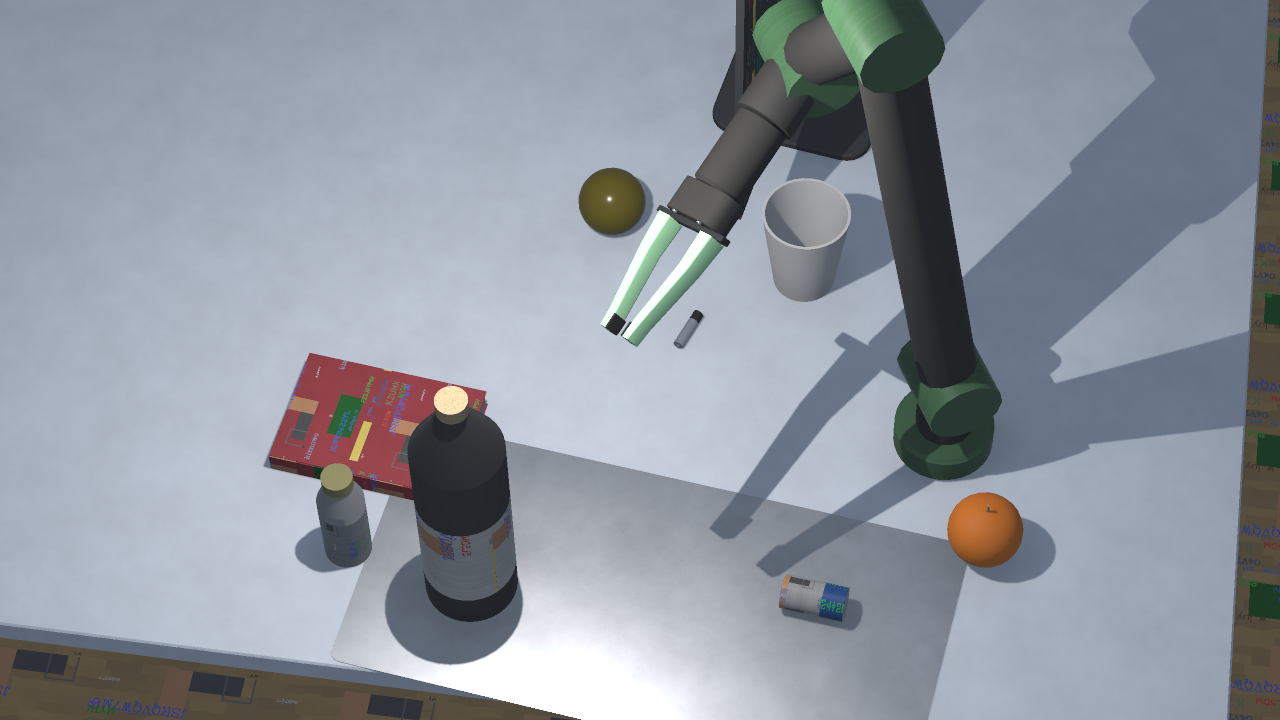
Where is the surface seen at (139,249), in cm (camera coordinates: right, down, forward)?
(-51.2, -11.3, 332.3)

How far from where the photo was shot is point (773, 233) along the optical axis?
318.8cm

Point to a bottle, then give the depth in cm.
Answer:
(343, 517), 303.1 cm

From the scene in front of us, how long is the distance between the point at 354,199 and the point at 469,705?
0.69 metres

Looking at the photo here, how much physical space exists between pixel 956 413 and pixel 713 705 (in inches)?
14.10

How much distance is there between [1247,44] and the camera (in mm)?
3453

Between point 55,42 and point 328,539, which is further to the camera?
point 55,42

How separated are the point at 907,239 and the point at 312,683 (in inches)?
47.65

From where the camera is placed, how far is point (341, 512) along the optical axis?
9.933 ft

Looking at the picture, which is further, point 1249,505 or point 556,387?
point 1249,505

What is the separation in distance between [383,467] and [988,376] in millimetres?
588

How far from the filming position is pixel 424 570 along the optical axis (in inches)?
119.87

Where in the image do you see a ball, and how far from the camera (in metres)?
[612,201], 3.271 metres

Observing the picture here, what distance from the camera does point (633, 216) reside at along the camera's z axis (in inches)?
129.33

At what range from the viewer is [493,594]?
119.67 inches

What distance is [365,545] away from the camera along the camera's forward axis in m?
3.09

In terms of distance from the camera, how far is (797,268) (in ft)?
10.54

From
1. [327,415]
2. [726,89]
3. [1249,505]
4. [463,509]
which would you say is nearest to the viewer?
[463,509]

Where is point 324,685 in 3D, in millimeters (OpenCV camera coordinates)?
(-365, 376, 3758)
